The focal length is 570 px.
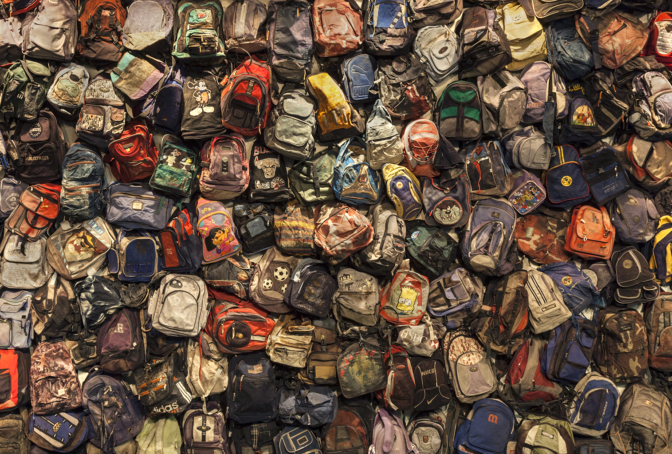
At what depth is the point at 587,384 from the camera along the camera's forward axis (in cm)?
481

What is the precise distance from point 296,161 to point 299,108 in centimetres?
44

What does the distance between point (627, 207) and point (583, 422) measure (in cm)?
185

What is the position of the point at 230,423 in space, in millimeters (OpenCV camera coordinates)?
(-878, 1630, 4671)

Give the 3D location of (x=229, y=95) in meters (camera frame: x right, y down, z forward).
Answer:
(-0.82, -1.02, 4.42)

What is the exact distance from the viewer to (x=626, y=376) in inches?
189

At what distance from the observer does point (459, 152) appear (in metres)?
4.78

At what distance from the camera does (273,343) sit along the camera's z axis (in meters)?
4.55

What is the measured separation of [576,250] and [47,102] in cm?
446

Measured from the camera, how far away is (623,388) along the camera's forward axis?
4973 millimetres

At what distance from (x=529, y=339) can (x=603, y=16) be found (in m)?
2.72

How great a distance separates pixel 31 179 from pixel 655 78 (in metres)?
5.12

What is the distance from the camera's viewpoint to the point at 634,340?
480 cm

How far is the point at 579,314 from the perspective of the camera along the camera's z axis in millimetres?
4845

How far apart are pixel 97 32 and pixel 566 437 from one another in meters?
4.96

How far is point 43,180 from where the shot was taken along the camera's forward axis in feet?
14.7

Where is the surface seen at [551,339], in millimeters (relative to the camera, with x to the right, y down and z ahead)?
(1806, 942, 4768)

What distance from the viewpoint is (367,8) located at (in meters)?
4.58
